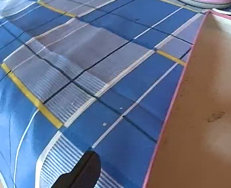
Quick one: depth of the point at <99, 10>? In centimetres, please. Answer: 36.1
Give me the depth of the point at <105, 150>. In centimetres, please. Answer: 17.0
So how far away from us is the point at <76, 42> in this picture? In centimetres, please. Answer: 28.7
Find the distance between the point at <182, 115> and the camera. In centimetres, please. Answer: 18.6
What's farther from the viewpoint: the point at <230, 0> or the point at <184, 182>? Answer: point at <230, 0>
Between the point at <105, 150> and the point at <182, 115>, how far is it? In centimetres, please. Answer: 8.0
